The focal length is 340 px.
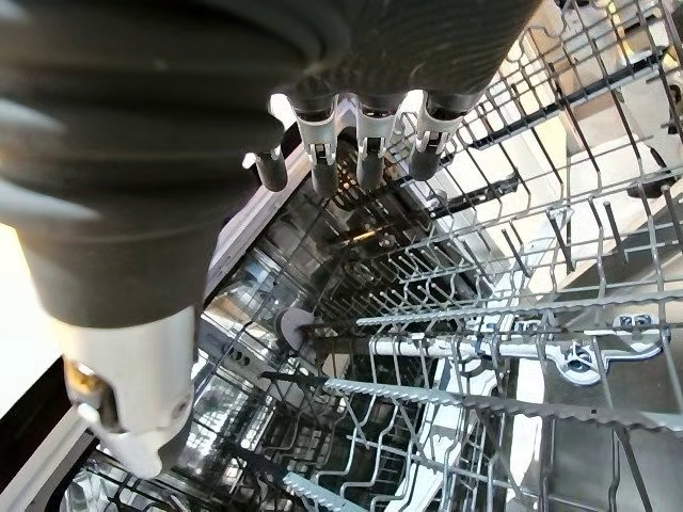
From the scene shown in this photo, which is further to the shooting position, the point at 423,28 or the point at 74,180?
the point at 423,28

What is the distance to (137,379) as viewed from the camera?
6.9cm

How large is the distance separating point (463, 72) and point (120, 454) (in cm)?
12.1

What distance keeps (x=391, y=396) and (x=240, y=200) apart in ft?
0.730

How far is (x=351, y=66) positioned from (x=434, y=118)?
82 millimetres

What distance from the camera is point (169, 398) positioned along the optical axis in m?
0.076

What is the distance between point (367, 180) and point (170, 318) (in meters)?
0.157

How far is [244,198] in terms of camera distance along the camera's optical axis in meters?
0.064

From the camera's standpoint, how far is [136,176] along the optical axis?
4.8cm

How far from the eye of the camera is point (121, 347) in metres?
0.064

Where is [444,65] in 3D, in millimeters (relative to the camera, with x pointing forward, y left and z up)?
(78, -27, 46)

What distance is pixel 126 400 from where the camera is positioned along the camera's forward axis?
0.071 meters

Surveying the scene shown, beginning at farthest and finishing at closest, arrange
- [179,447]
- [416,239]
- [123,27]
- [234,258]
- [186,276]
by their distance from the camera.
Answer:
[416,239] → [234,258] → [179,447] → [186,276] → [123,27]

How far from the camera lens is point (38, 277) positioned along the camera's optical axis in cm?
5.5

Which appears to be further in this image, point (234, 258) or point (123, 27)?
point (234, 258)

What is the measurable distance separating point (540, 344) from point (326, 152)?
19.9 cm

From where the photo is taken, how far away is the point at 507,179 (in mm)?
432

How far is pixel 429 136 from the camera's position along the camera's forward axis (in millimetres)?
157

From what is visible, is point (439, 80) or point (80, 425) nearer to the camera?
point (439, 80)

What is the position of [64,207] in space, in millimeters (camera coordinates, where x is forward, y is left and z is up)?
(46, 35, 9)

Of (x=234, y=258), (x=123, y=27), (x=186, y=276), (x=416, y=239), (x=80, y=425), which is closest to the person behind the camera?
(x=123, y=27)

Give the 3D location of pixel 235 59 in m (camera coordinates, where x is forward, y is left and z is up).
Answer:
(0.048, 0.013, 0.029)

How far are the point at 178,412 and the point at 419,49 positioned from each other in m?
0.097
